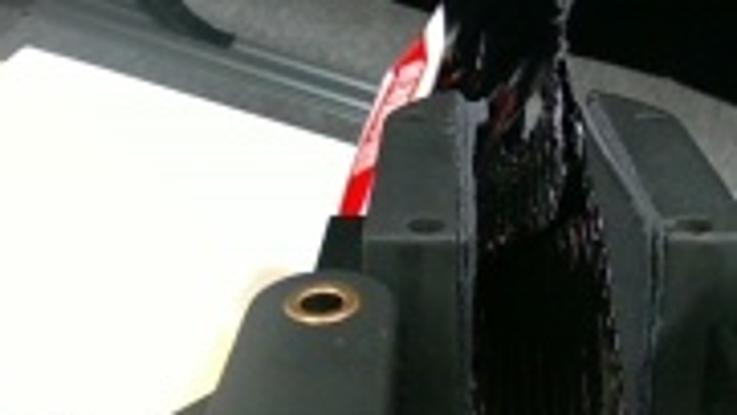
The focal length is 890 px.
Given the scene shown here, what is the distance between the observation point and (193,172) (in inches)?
16.58

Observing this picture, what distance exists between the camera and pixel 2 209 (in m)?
0.407

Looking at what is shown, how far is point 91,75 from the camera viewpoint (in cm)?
46.5

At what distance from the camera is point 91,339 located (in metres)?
0.363

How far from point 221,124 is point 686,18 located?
866 mm

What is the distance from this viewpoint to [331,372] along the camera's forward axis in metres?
0.069

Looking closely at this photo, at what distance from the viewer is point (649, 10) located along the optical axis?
1141 millimetres

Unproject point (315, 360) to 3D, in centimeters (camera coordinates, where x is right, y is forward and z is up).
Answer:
(-0.4, 7.1, -1.2)

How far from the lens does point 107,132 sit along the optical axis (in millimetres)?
438

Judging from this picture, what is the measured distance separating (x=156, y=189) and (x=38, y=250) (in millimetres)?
56

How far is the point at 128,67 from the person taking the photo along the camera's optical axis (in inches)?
58.58

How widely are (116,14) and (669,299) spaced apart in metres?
1.595

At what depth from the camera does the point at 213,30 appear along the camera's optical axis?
154.8 cm

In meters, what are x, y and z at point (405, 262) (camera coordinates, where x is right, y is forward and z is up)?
(0.004, 0.083, -0.005)

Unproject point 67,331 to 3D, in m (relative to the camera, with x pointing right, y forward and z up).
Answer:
(-0.118, 0.366, -0.049)
